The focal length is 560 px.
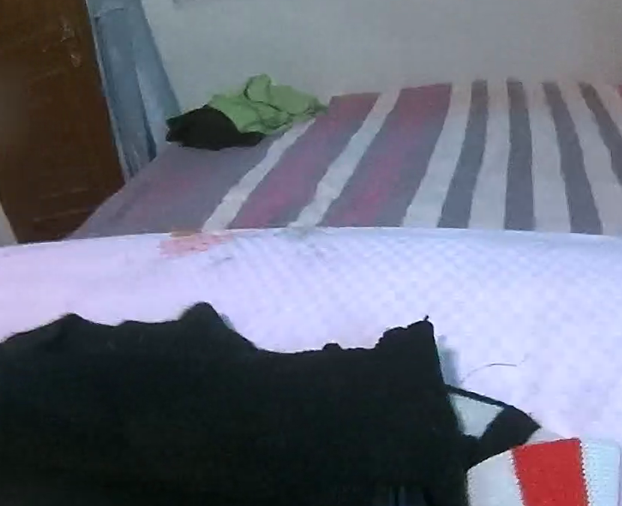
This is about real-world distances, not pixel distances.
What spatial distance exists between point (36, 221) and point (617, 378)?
248.9 centimetres

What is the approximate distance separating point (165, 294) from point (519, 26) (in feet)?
4.846

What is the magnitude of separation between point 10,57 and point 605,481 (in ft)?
7.748

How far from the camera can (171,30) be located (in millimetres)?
1717

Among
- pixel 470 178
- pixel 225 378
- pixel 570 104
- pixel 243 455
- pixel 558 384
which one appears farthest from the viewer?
pixel 570 104

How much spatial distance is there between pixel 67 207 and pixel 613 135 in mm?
1974

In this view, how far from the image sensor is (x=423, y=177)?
989 millimetres

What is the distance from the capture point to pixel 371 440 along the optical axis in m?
0.146

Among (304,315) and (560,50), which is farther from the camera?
(560,50)

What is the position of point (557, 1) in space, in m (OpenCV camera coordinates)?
(0.647, -0.743, 1.354)

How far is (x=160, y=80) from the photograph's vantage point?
5.809 feet

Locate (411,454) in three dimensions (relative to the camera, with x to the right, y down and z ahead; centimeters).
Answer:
(2.6, 5.3, 13.8)

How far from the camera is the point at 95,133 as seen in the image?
1962 mm

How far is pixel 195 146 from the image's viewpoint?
1.419 m

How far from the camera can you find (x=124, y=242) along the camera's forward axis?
1.140ft

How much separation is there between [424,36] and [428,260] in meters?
1.446

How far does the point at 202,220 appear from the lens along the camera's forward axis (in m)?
1.026

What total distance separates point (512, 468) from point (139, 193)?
1.224 meters

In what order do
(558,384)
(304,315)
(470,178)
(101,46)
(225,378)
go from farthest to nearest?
(101,46) → (470,178) → (304,315) → (225,378) → (558,384)

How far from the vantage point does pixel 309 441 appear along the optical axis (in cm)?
15.2

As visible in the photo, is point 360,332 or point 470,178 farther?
point 470,178

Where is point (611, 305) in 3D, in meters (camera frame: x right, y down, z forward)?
(0.122, 0.018, 0.204)

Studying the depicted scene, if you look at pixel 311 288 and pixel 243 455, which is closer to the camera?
pixel 243 455
